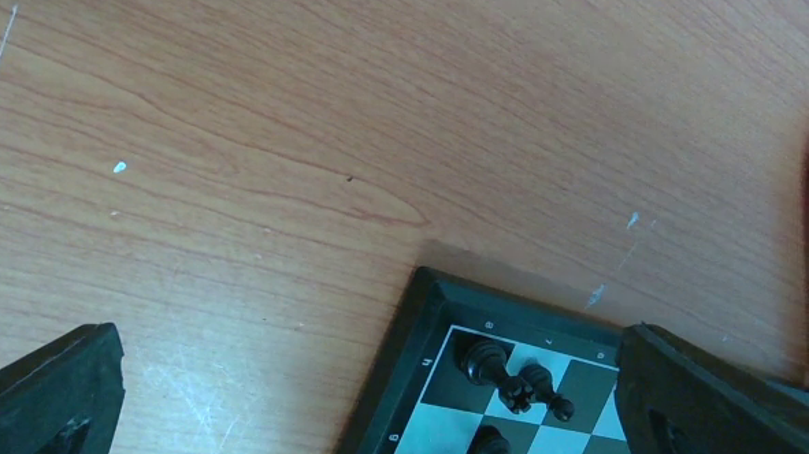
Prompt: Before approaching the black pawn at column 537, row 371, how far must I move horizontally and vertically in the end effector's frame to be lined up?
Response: right 2.6 inches, then down 3.7 inches

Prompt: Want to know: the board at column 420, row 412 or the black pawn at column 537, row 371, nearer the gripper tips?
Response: the board

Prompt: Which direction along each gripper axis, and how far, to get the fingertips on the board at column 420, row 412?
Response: right 0.8 inches, then down 3.9 inches, then forward 2.8 inches

